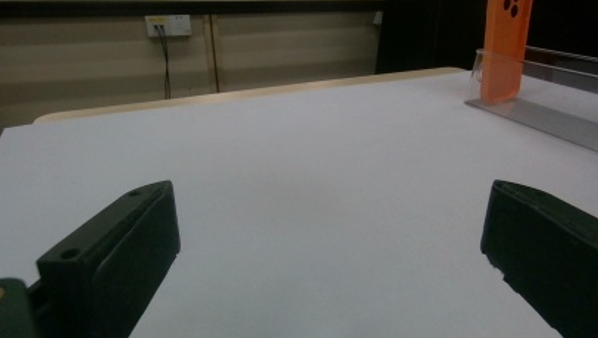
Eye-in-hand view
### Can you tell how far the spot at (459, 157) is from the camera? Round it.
roughly 13 inches

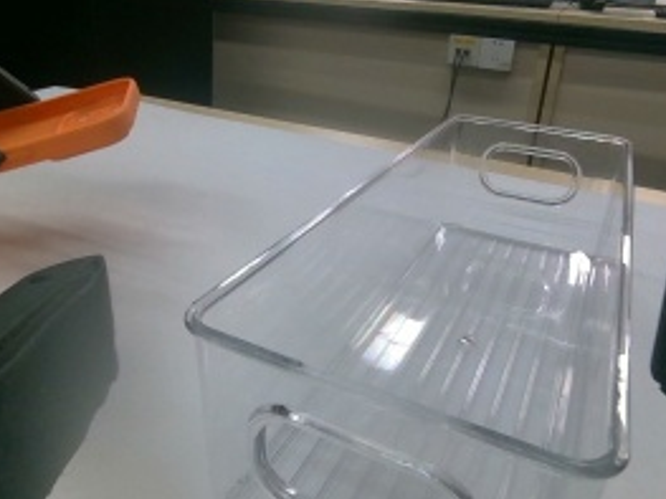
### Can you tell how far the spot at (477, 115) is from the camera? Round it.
roughly 60 inches

